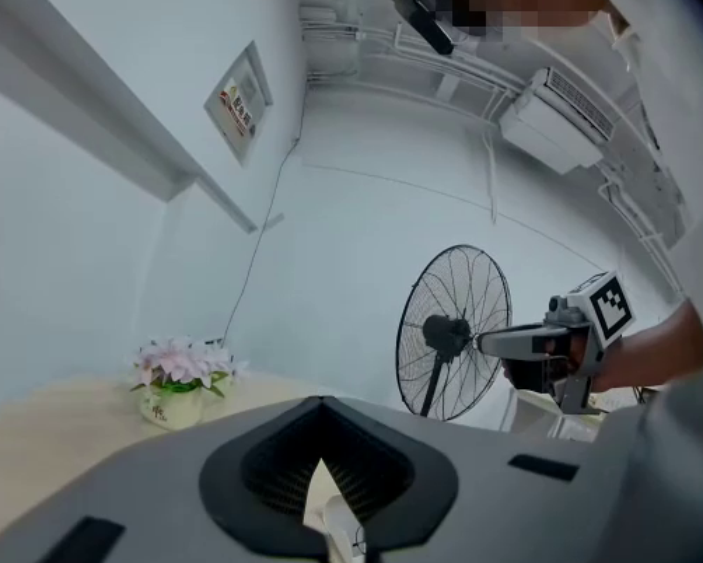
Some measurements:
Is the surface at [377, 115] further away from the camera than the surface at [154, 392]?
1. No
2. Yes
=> 2. Yes
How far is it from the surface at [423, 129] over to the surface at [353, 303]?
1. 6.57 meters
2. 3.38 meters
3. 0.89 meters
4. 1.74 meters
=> 4. 1.74 meters
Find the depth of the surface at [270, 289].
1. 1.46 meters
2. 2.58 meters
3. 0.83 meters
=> 1. 1.46 meters
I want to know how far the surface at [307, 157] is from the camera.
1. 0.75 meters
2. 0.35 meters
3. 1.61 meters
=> 3. 1.61 meters
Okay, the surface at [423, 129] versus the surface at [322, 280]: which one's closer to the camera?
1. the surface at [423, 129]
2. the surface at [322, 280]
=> 2. the surface at [322, 280]
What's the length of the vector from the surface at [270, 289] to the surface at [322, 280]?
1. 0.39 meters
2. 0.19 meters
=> 1. 0.39 meters
